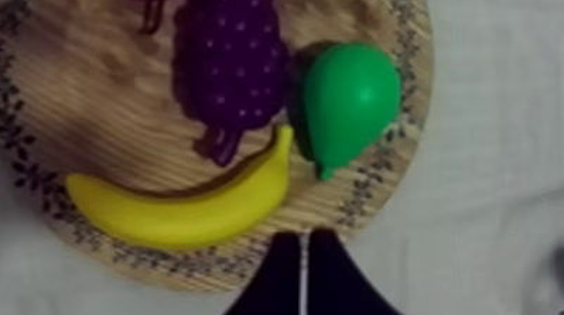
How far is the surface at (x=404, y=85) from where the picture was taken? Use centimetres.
It's roughly 40.5 centimetres from the lens.

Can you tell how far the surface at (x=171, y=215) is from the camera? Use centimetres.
Roughly 33.8 centimetres from the viewpoint.

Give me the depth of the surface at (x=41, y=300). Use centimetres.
36.0 centimetres, roughly.

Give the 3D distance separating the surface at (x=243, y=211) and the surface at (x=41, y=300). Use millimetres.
Roughly 164 millimetres.

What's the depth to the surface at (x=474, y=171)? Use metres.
The depth is 0.449 metres.

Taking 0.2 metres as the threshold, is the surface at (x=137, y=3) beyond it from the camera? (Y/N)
Y

